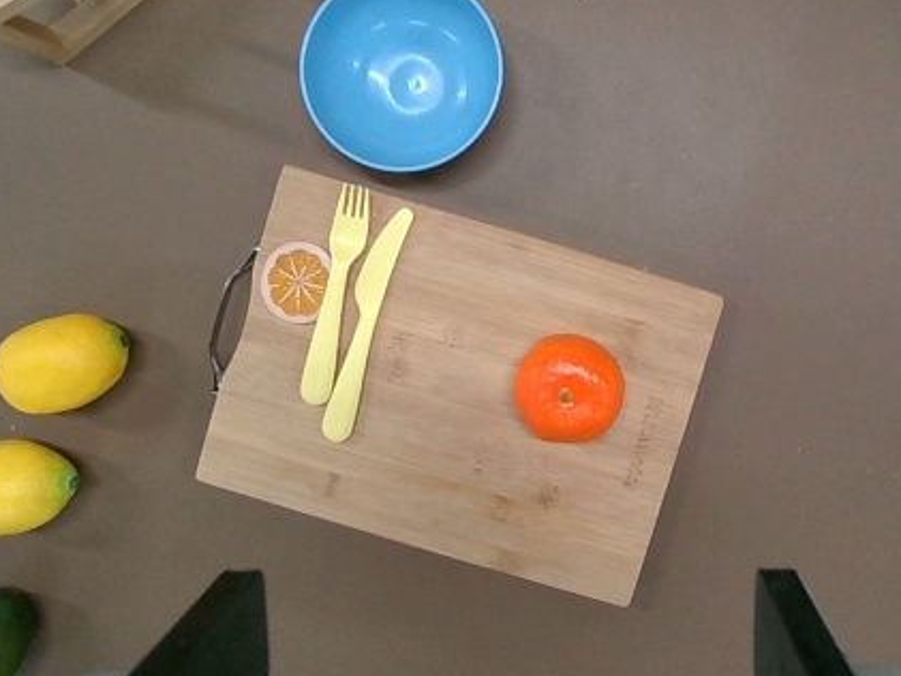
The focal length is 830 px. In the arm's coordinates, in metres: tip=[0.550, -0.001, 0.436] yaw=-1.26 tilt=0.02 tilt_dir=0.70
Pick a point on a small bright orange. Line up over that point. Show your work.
Small bright orange: pixel (570, 381)
Spot straight below the gripper: (556, 319)
Offset right in the picture ≈ 0.009 m
Offset up in the picture ≈ -0.033 m
Picture right, in the arm's axes = (cos(yaw), sin(yaw)) = (cos(-1.26), sin(-1.26)) = (0.306, -0.952)
Picture up, in the arm's axes = (-sin(yaw), cos(yaw)) = (0.952, 0.306)
Move = offset right · picture right + offset up · picture up = 0.009 · (0.306, -0.952) + (-0.033) · (0.952, 0.306) = (-0.029, -0.019) m
New position = tip + move = (0.550, -0.001) + (-0.029, -0.019) = (0.521, -0.020) m
Length of the move = √((-0.029)² + (-0.019)²) = 0.035 m
Lined up before moving (within 0.02 m)? 0.035 ≥ 0.02, so no
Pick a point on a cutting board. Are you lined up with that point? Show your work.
Cutting board: pixel (441, 469)
Spot straight below the gripper: (556, 319)
Offset right in the picture ≈ -0.085 m
Offset up in the picture ≈ -0.106 m
Picture right, in the arm's axes = (cos(yaw), sin(yaw)) = (cos(-1.26), sin(-1.26)) = (0.306, -0.952)
Picture up, in the arm's axes = (-sin(yaw), cos(yaw)) = (0.952, 0.306)
Move = offset right · picture right + offset up · picture up = -0.085 · (0.306, -0.952) + (-0.106) · (0.952, 0.306) = (-0.127, 0.048) m
New position = tip + move = (0.550, -0.001) + (-0.127, 0.048) = (0.423, 0.047) m
Length of the move = √((-0.127)² + 0.048²) = 0.136 m
Lined up (within 0.02 m)? 0.136 ≥ 0.02, so no
